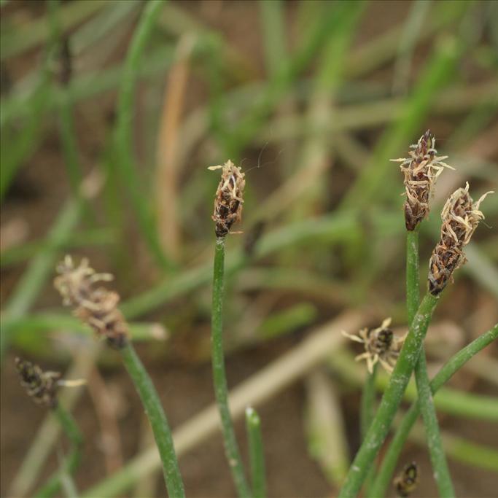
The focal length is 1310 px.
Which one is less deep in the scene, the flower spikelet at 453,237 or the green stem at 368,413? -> The flower spikelet
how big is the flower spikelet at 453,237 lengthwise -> Approximately 1.2 centimetres
